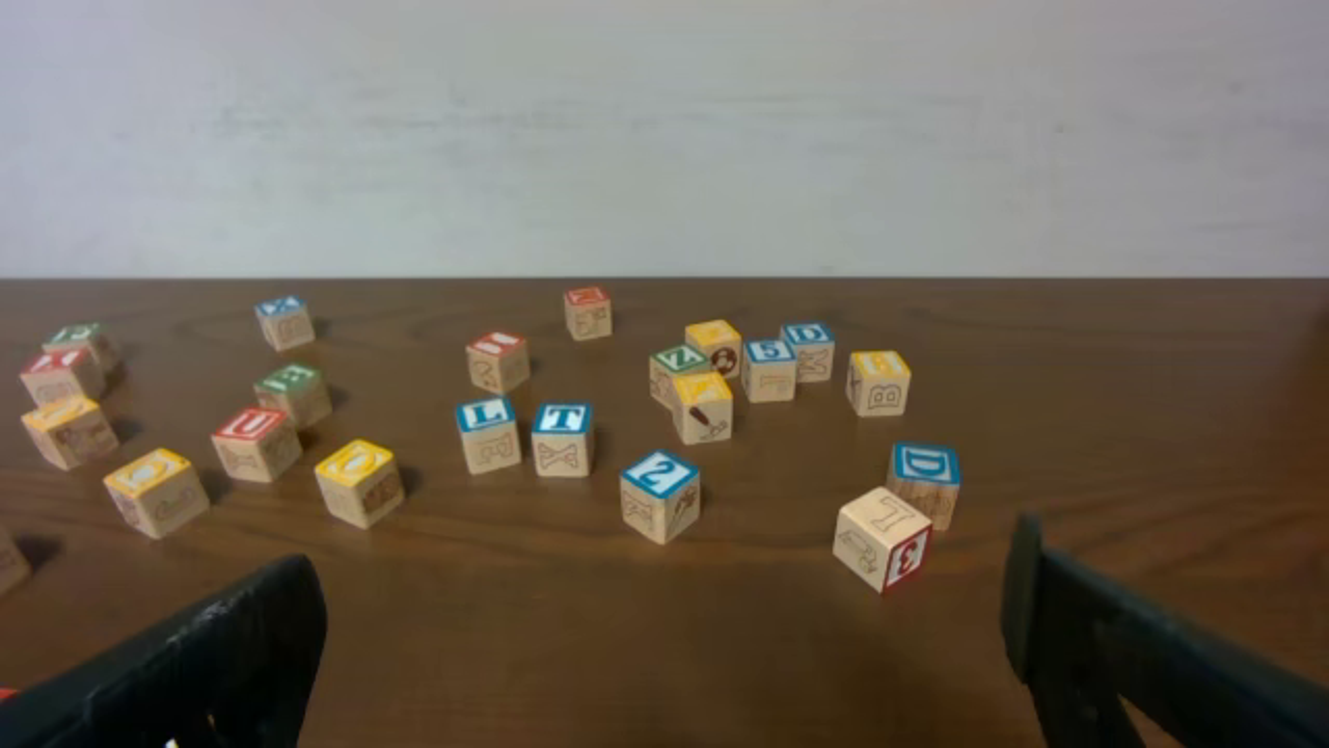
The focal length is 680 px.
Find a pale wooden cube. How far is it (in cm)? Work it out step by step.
Position in the image: (154, 487)
Edges: (140, 460), (177, 527)
Span in the image = sqrt((177 - 140)^2 + (527 - 460)^2) = 77 px
Physical span: about 4.0 cm
Depth = focal length * physical span / span in the image = 680 * 4.0 / 77 = 35.3 cm
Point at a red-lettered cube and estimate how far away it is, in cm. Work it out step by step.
Position in the image: (256, 443)
Edges: (241, 410), (275, 479)
Span in the image = sqrt((275 - 241)^2 + (479 - 410)^2) = 77 px
Physical span: about 4.6 cm
Depth = focal length * physical span / span in the image = 680 * 4.6 / 77 = 40.6 cm
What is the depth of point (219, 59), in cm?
53.9
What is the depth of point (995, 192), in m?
0.565
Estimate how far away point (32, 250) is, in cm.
63.5
